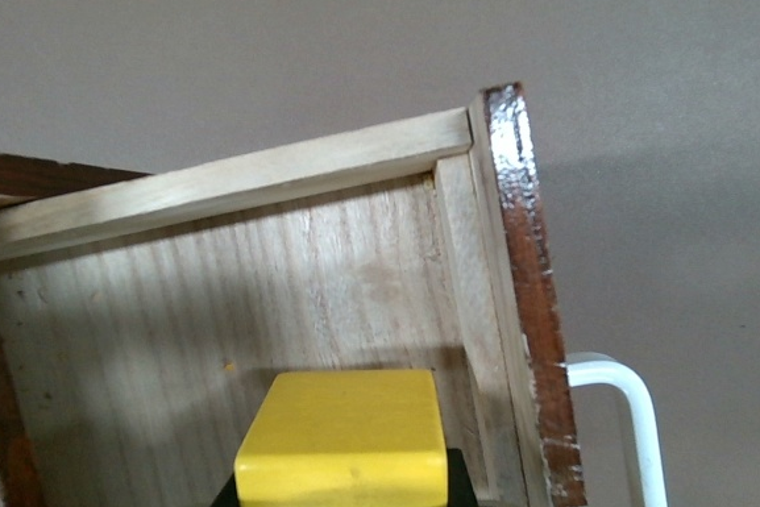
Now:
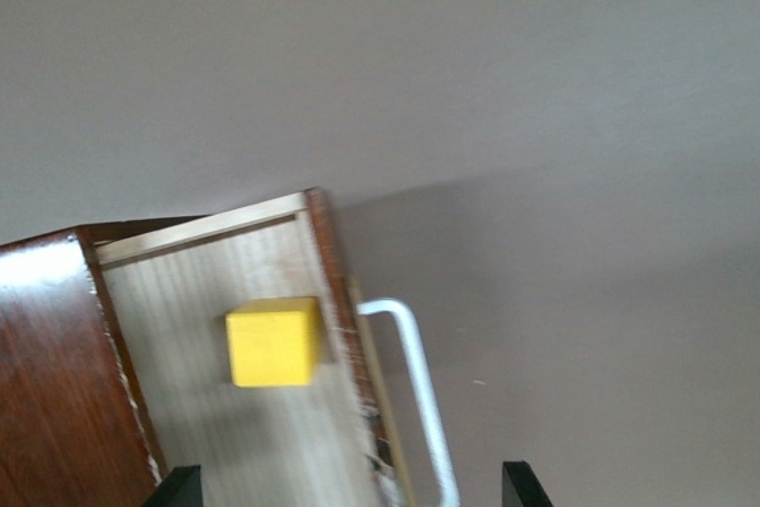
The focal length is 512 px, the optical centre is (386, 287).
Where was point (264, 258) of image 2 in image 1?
[342, 259]
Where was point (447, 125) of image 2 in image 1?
[632, 63]
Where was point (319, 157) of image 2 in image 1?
[418, 105]
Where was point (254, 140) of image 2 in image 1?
[317, 74]
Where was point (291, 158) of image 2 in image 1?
[373, 106]
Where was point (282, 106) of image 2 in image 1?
[365, 20]
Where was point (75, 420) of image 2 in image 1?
out of view
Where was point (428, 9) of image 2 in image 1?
out of view
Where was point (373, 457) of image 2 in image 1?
out of view
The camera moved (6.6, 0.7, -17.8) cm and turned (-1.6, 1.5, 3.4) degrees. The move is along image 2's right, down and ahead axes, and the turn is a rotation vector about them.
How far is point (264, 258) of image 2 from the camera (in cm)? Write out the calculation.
Match in image 1: (342, 259)
Lens distortion: small
Without the rotation = (342, 259) rotated by (1.6, -1.5, -3.4) degrees = (326, 248)
Parallax in x = 326 - 264 = 62 px
Pixels from centre = 326 - 386 = -60 px
Depth = (focal length · move right - pixels from centre · move ahead) / parallax = (512 · 6.6 - (-60) · (-17.8)) / 62 = (3379.2 - 1068) / 62 = 2311.2 / 62 = 37.3 cm
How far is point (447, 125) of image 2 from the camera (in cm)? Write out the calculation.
Match in image 1: (632, 63)
Lens distortion: small
Without the rotation = (632, 63) rotated by (1.6, -1.5, -3.4) degrees = (605, 35)
Parallax in x = 605 - 447 = 158 px
Pixels from centre = 605 - 386 = 219 px
Depth = (focal length · move right - pixels from centre · move ahead) / parallax = (512 · 6.6 - 219 · (-17.8)) / 158 = (3379.2 - (-3898.2)) / 158 = 7277.4 / 158 = 46.1 cm
